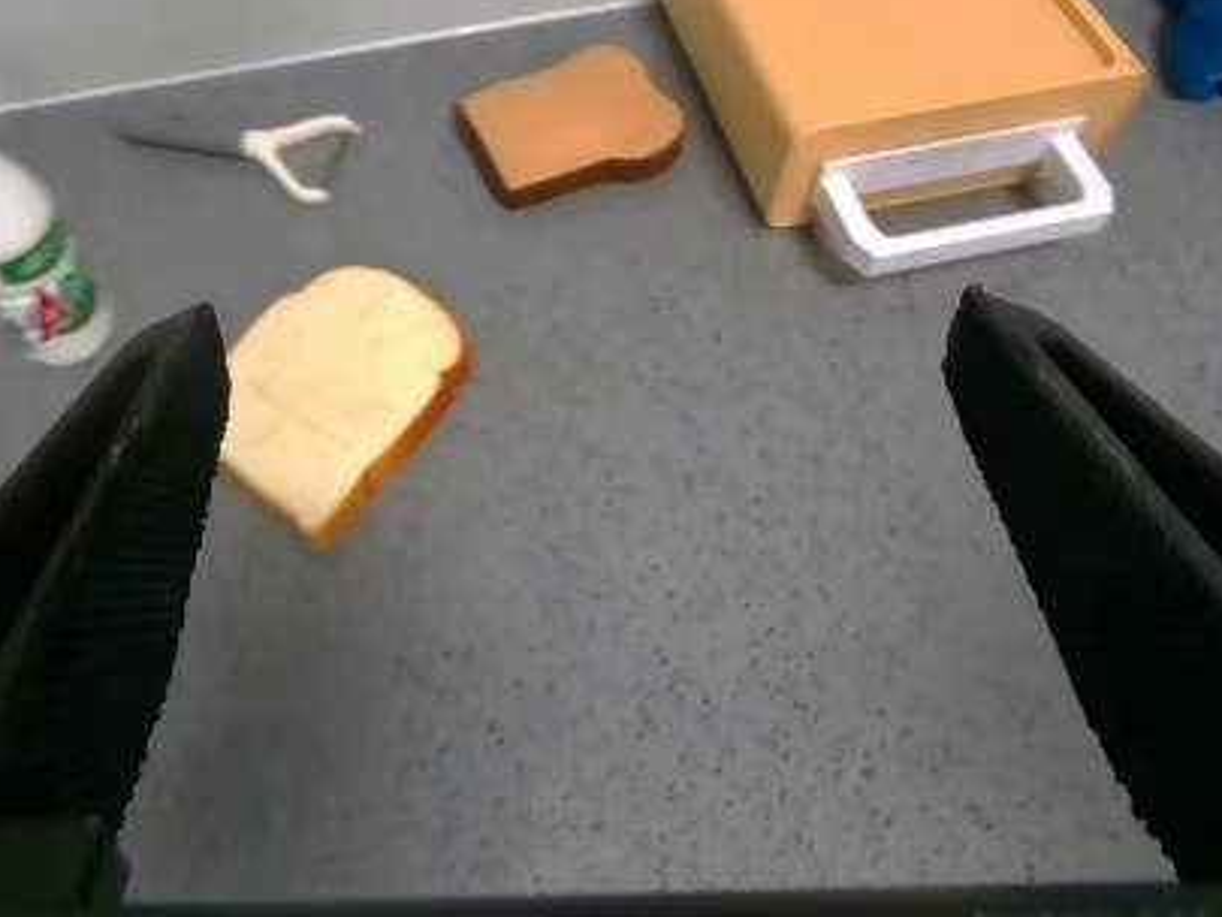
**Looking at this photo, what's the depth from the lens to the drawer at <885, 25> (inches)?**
~20.6 inches

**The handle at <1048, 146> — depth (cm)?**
~52.0 centimeters

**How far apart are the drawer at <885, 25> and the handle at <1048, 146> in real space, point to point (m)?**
~0.109 meters

